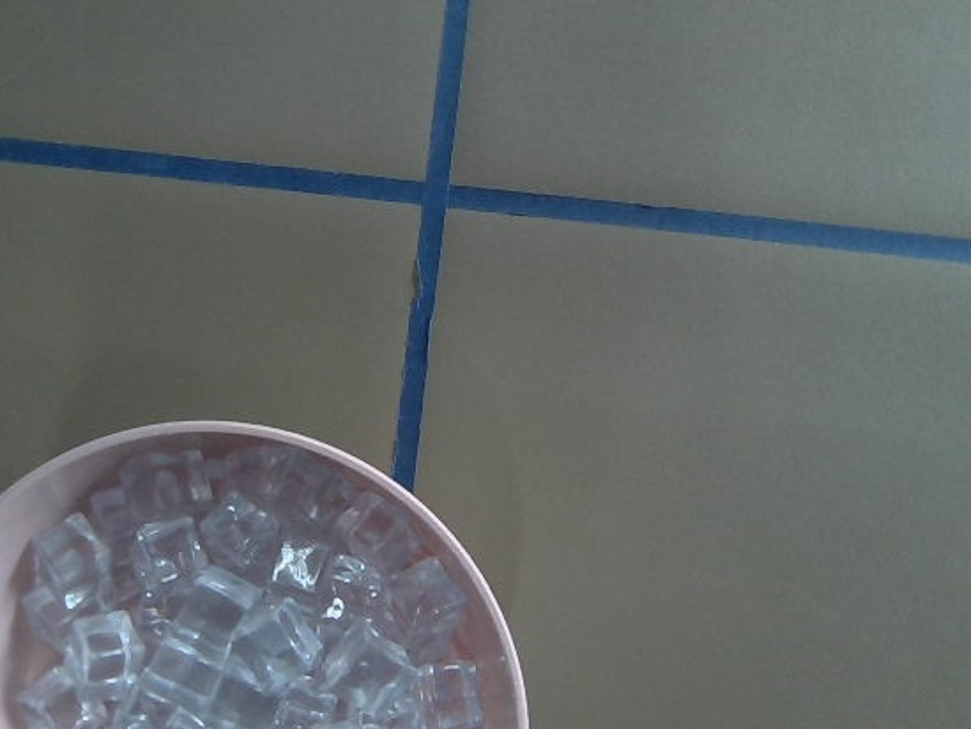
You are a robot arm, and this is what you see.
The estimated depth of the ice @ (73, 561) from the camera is 11.5in.
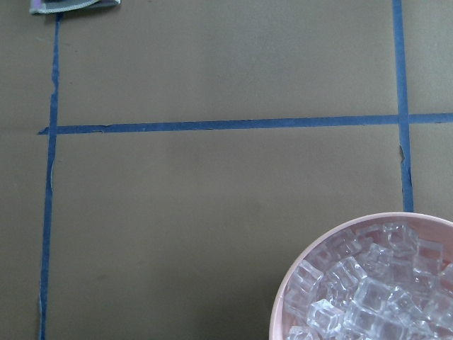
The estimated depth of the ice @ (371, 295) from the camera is 11.2in.
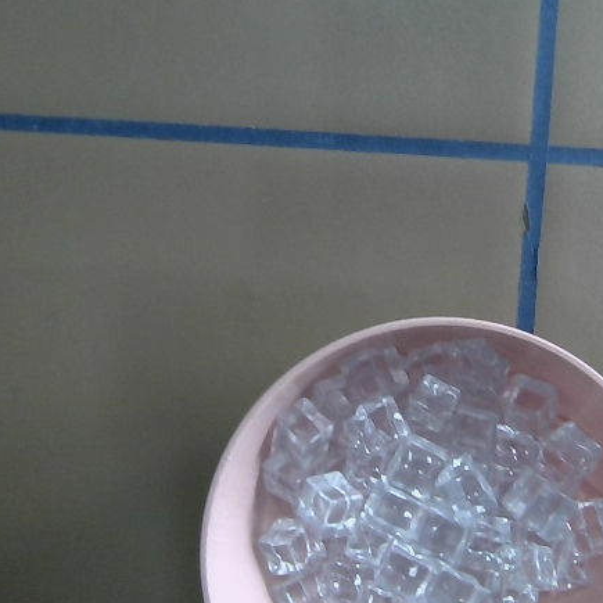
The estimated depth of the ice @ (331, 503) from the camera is 12.1in.
